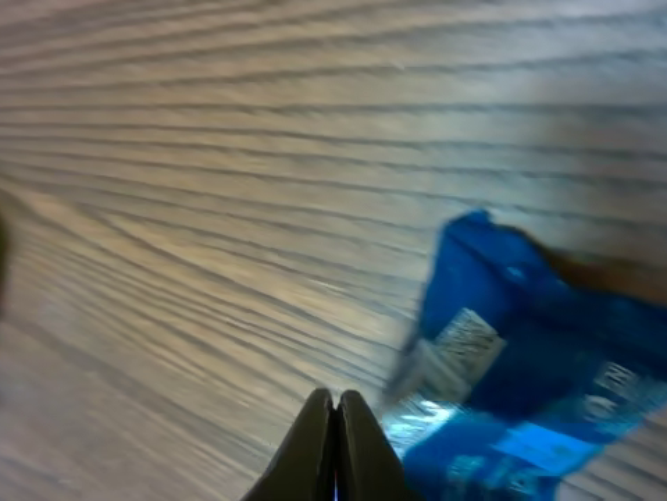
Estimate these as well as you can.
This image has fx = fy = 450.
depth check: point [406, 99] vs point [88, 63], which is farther point [88, 63]
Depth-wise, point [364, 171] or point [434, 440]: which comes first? point [434, 440]
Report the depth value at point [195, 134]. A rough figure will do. 160 mm
